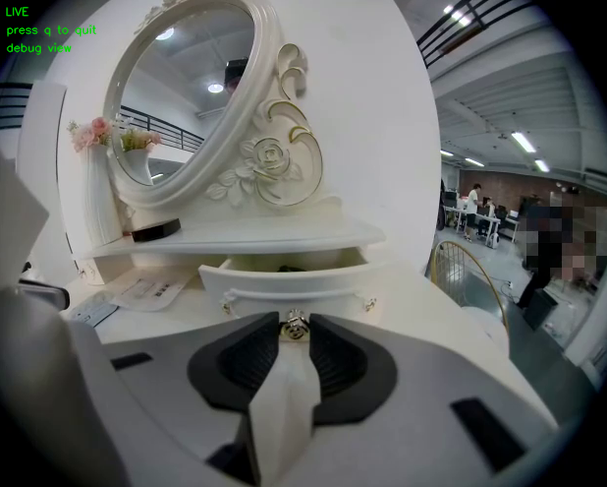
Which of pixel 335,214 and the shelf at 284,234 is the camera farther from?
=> Pixel 335,214
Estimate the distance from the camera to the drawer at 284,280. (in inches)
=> 4.5 inches
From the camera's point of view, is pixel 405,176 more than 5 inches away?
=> Yes
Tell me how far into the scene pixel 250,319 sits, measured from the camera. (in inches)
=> 3.6 inches
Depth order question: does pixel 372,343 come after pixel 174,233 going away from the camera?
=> No
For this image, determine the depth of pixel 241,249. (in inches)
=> 5.3 inches
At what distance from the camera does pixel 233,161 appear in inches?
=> 8.7 inches
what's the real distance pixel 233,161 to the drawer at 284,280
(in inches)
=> 8.9 inches
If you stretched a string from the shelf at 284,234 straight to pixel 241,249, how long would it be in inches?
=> 1.8 inches
